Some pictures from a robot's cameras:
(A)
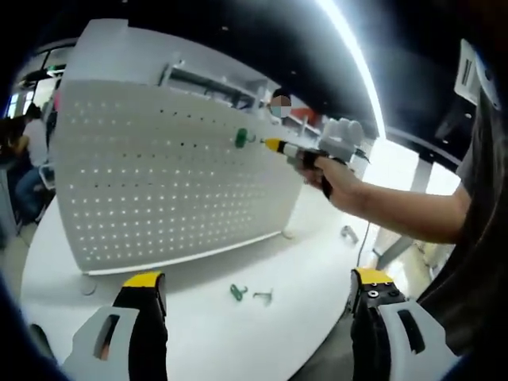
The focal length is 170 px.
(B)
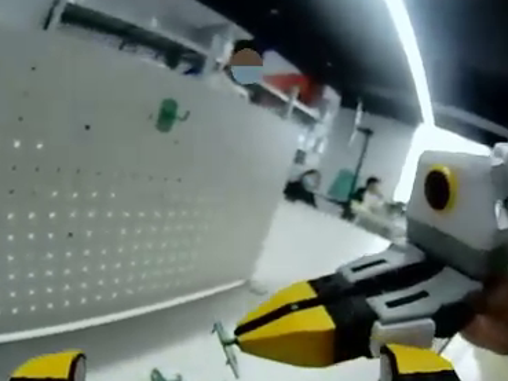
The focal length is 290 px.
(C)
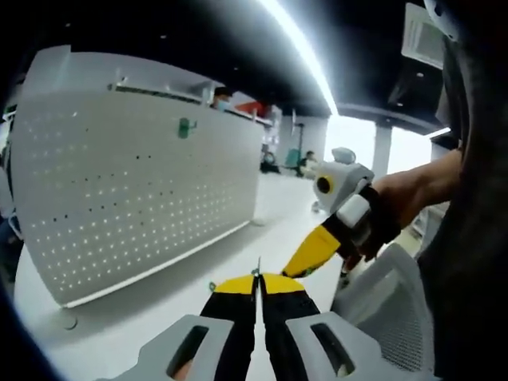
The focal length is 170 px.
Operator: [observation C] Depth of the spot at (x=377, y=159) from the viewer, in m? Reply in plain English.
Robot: The depth is 4.014 m.
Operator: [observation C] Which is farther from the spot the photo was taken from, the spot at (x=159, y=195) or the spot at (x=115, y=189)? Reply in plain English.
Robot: The more distant is the spot at (x=159, y=195).
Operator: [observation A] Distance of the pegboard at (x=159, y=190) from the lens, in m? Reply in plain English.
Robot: The depth is 0.274 m.
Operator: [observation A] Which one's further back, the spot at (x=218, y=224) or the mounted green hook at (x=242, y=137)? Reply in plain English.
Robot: The spot at (x=218, y=224), I'd say.
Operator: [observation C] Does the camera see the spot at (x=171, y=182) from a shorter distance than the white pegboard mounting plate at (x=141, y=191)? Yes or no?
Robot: no
